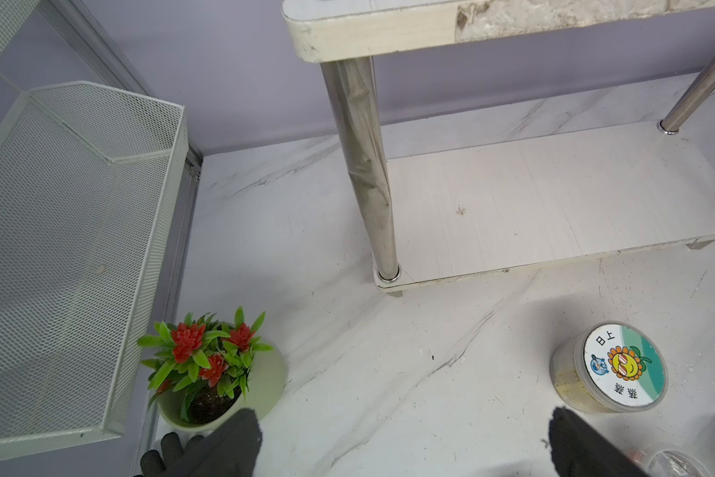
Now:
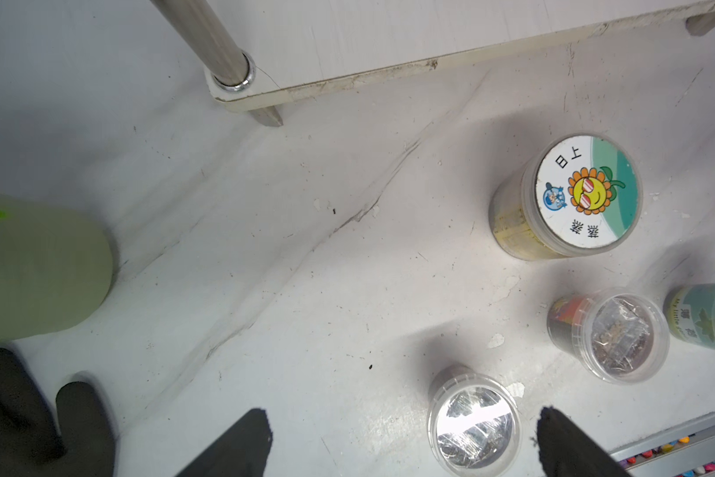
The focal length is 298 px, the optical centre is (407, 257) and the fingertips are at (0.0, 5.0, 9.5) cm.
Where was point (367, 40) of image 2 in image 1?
[466, 257]
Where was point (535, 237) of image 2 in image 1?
[589, 393]
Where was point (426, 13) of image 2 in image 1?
[501, 243]
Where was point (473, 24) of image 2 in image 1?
[530, 249]
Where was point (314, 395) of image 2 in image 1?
out of view
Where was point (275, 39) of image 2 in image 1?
[413, 254]
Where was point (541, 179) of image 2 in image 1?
[588, 352]
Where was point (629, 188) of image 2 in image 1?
[655, 363]
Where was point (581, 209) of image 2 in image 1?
[620, 376]
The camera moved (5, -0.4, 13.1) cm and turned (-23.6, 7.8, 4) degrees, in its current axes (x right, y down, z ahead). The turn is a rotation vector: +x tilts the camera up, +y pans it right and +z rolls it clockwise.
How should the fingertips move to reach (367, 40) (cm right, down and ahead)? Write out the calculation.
In image 1: (466, 257)
Lens distortion: small, but non-square pixels can throw off triangulation
Depth ≈ 22.6 cm
Right of the camera ≈ -3.0 cm
Down from the camera ≈ -15.4 cm
From the fingertips = (right, down, depth) − fingertips = (-3.0, -15.4, 22.6) − (0.0, 5.0, 9.5) = (-3.0, -20.4, 13.1) cm
Between the fingers? no
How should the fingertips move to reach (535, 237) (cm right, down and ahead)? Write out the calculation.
In image 1: (589, 393)
Lens distortion: small, but non-square pixels can throw off triangulation
Depth ≈ 21.8 cm
Right of the camera = (x − centre x) × depth ÷ focal length = (535 − 407) × 21.8 ÷ 298 = 9.4 cm
Down from the camera = (y − centre y) × depth ÷ focal length = (237 − 257) × 21.8 ÷ 298 = -1.5 cm
From the fingertips = (right, down, depth) − fingertips = (9.4, -1.5, 21.8) − (0.0, 5.0, 9.5) = (9.4, -6.5, 12.3) cm
Between the fingers? no
